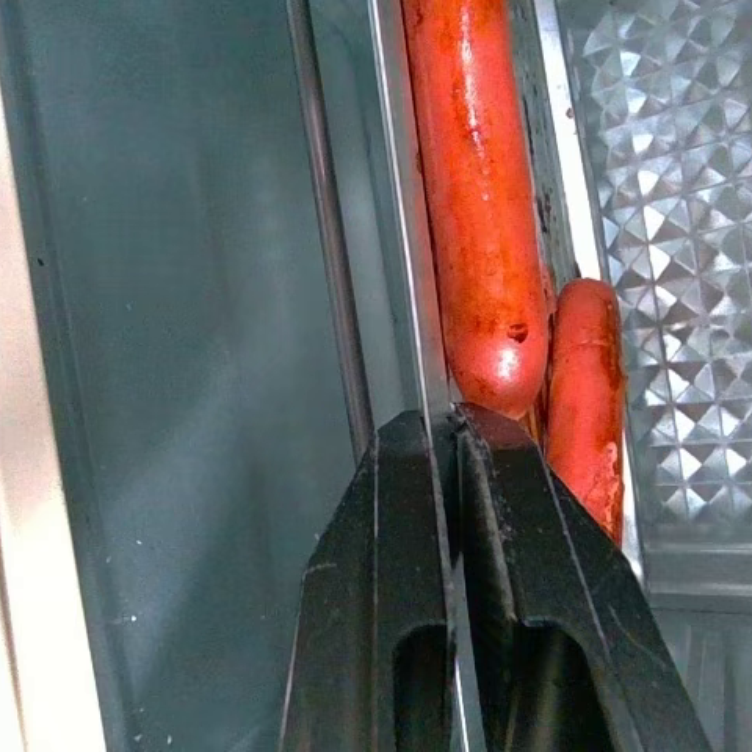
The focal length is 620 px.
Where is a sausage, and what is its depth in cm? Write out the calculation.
Location: (473, 152)
Edges: (429, 213), (533, 200)
Size in pixels = √((533 - 429)² + (213 - 200)²) = 105 px
Actual size ≈ 1.8 cm
Distance from the camera = focal length · actual size / size in pixels = 620 · 1.8 / 105 = 10.6 cm
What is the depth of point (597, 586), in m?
0.061
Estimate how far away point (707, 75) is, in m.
0.220
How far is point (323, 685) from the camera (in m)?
0.054
